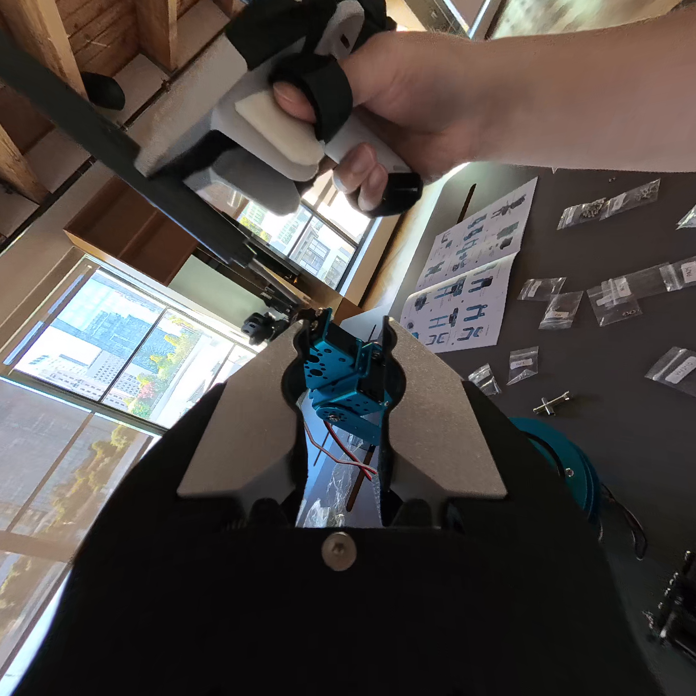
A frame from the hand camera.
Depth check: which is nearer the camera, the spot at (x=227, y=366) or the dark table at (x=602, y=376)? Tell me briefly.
Going with the dark table at (x=602, y=376).
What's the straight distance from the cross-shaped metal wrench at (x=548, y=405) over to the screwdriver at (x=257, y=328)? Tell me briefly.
About 14 inches.
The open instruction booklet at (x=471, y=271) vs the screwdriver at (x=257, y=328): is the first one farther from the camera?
Yes.
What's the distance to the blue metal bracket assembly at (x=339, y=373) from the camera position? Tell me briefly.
Estimated at 7 inches.
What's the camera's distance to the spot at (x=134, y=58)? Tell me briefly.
Depth: 117 inches.
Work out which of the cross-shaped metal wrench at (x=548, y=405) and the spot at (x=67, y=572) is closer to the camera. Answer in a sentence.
The cross-shaped metal wrench at (x=548, y=405) is the nearer one.
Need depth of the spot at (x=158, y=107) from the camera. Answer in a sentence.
That's 118 inches.
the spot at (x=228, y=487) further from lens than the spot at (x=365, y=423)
No.
